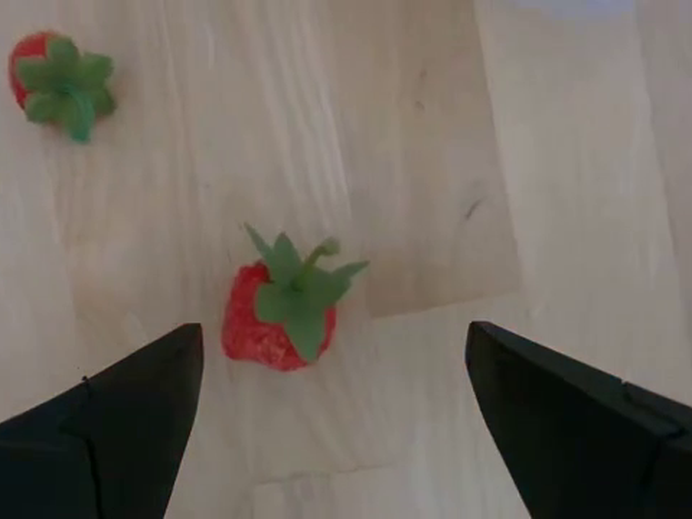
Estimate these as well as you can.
So is the strawberry near <58, 77> left of the fingers, or right of them? -> Left, as far as I can tell.
Along the direction of approach, how far does the strawberry near <58, 77> lie ahead of the tips? No need to be exact. -> Close to 49 mm.
vertical offset, wrist-cam image, gripper line to the strawberry near <58, 77>
No need to be exact. -> Nudge it 58 mm up.
